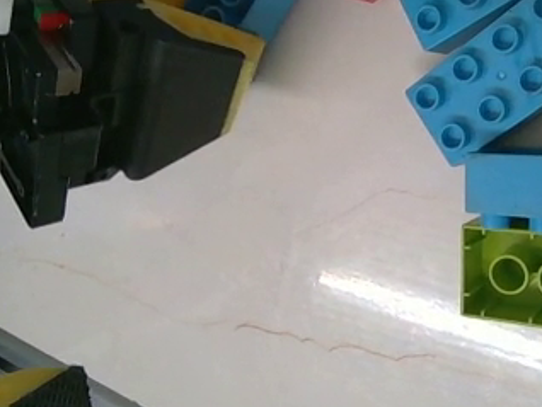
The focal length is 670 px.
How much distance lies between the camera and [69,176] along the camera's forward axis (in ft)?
0.69

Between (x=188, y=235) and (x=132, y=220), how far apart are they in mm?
37

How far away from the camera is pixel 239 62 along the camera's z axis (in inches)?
8.99

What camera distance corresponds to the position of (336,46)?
0.26 meters

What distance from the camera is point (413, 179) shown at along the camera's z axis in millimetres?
249

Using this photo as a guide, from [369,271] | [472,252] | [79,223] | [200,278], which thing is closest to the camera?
[472,252]

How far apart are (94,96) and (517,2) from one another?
0.442ft

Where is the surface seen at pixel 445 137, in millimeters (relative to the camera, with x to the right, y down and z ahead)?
(58, -22, 218)

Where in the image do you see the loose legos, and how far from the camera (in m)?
(512, 87), 0.203 m

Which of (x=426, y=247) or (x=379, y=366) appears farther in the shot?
(x=379, y=366)

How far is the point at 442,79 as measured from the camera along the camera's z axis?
0.22m

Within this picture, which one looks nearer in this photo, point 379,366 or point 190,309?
point 379,366

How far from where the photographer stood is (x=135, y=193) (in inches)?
13.32

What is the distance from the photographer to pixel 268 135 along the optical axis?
286 mm

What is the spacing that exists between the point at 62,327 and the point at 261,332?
0.14 meters

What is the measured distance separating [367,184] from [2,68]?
132mm

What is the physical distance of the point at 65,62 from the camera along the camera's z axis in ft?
0.63

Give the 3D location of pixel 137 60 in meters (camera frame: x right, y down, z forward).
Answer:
(-0.040, -0.044, 0.209)
